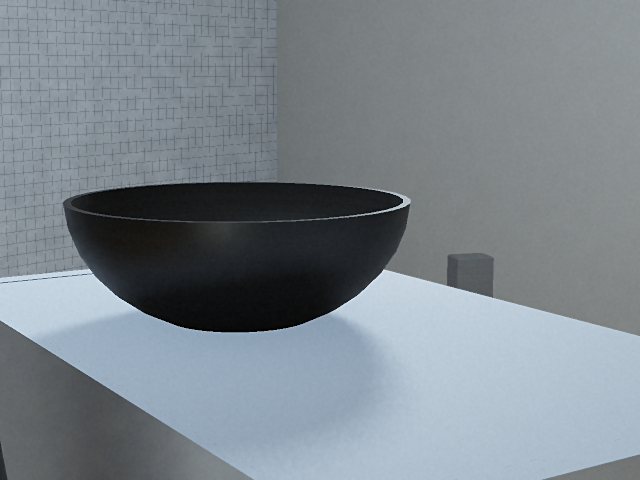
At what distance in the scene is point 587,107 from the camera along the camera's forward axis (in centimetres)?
346.3

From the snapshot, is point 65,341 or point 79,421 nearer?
point 79,421

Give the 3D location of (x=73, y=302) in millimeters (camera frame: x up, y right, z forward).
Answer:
(-27, -108, 497)

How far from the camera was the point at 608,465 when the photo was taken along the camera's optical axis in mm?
297

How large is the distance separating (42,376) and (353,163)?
143.24 inches

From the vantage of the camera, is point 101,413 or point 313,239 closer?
point 101,413

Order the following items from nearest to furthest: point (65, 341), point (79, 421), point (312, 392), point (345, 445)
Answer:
1. point (345, 445)
2. point (312, 392)
3. point (79, 421)
4. point (65, 341)

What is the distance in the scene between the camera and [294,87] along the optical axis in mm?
4164

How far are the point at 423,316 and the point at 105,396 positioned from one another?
15.3cm

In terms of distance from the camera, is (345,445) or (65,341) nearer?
(345,445)

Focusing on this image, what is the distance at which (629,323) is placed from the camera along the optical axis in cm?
346.2

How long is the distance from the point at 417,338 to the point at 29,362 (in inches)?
5.83

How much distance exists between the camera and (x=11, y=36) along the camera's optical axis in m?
3.276

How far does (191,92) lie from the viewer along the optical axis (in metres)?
3.870

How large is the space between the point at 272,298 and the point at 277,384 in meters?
0.051

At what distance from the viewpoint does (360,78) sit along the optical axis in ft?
13.044

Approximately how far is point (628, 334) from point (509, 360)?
6.6 centimetres

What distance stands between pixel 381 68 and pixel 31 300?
3487 mm

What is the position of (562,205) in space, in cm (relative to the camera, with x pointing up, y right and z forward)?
(10.8, 75.8, 355.4)

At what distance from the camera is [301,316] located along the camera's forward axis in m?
0.434

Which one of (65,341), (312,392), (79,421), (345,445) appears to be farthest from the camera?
(65,341)

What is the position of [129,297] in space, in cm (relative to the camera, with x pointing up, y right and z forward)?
(-2.2, -7.2, 43.2)

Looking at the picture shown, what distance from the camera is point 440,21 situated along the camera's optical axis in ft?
12.296
